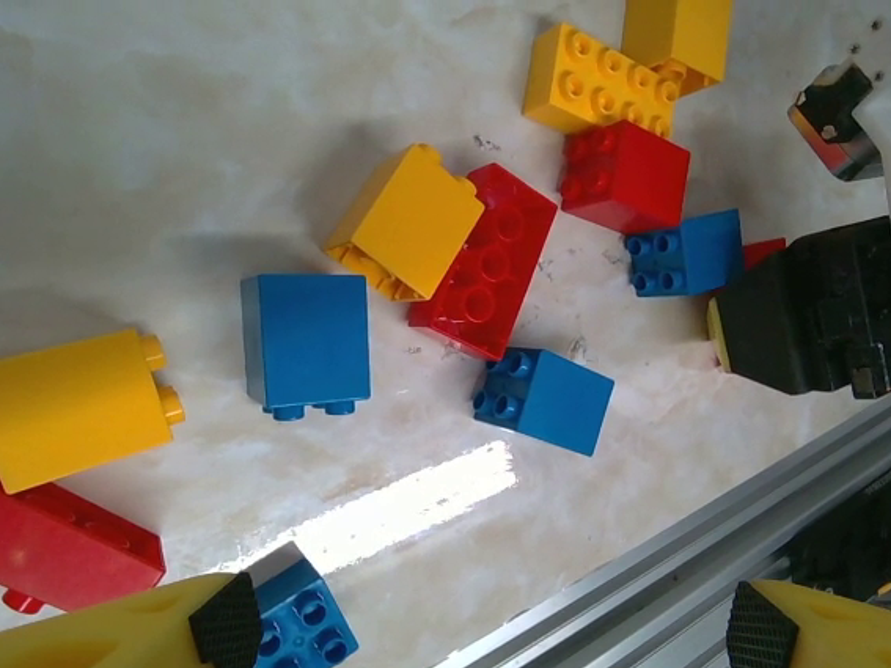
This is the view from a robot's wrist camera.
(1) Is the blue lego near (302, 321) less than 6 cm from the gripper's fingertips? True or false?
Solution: False
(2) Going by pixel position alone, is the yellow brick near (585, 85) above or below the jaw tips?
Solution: Above
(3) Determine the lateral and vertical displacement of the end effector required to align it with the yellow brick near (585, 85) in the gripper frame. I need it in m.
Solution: Right 0.03 m; up 0.07 m
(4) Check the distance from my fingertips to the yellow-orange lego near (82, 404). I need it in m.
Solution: 0.12 m
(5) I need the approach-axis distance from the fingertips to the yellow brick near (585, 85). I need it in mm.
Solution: 196 mm
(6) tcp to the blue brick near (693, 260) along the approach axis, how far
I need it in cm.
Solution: 19 cm
